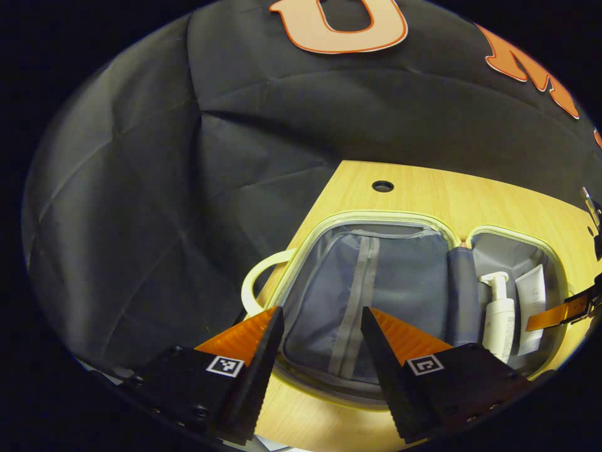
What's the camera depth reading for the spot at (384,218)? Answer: approximately 29.7 centimetres
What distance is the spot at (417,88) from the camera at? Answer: approximately 28.6 centimetres
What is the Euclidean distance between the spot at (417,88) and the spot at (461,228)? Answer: approximately 36.9 centimetres
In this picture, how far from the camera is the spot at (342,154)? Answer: approximately 58.0 centimetres
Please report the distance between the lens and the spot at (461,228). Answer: approximately 32.0 centimetres
